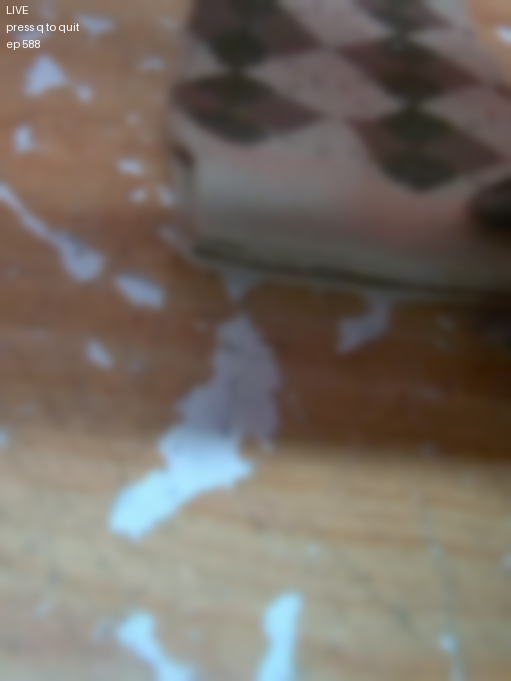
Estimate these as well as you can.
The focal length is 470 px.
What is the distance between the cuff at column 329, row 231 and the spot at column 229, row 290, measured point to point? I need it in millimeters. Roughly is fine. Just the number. 21
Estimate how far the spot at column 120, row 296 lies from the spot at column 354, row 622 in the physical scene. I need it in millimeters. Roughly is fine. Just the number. 60
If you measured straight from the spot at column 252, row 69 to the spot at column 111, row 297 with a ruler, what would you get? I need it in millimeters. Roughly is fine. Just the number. 63
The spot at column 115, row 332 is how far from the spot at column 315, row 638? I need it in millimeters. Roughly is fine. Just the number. 52
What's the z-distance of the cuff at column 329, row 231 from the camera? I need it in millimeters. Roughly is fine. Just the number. 87
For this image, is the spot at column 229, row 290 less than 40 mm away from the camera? no
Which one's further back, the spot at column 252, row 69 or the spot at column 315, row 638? spot at column 252, row 69
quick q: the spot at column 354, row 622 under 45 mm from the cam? no
